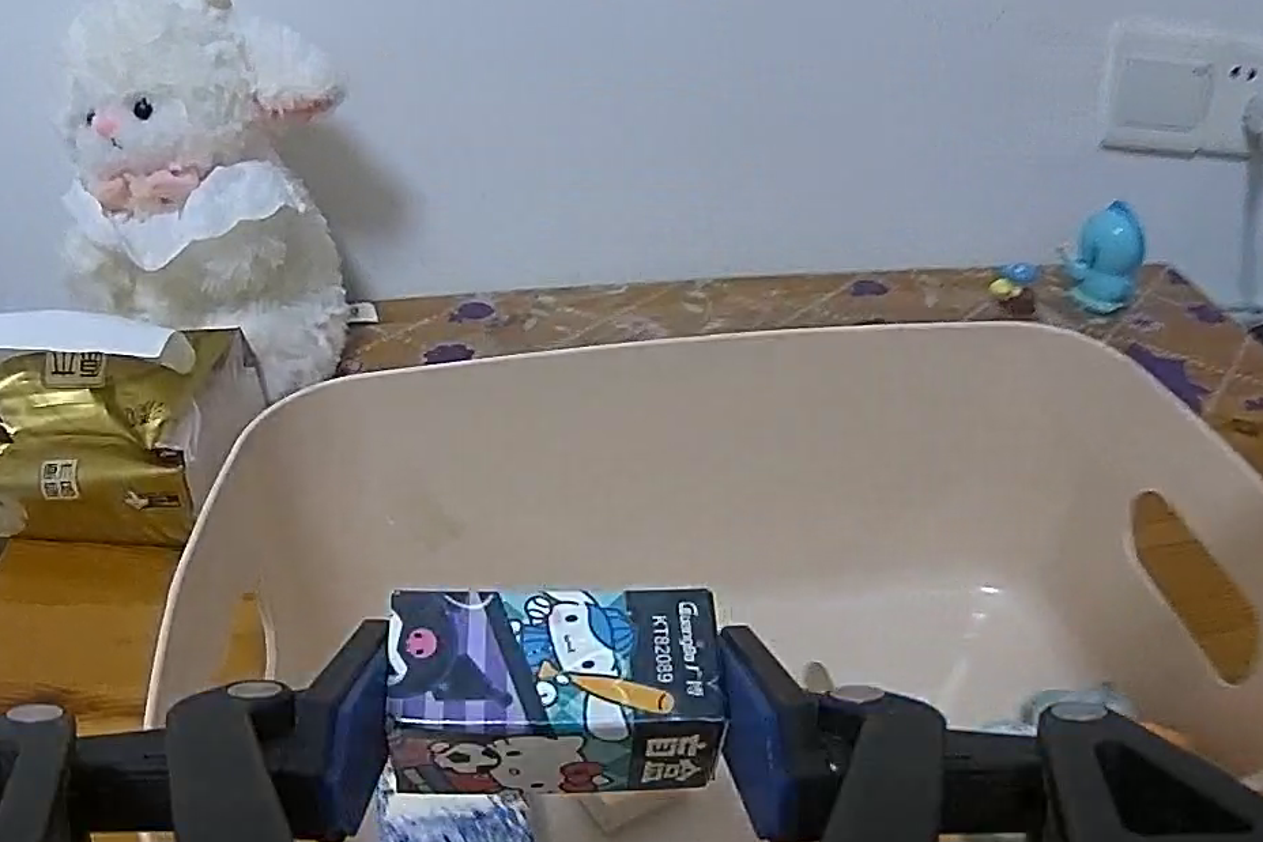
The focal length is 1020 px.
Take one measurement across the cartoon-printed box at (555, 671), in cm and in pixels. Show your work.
Real size ≈ 3.0 cm
Opposite edges: (555, 589), (555, 792)
Size in the image = 792 - 589 = 203 px
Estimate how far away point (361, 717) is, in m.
0.118
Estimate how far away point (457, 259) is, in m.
0.625
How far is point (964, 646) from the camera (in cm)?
35.4
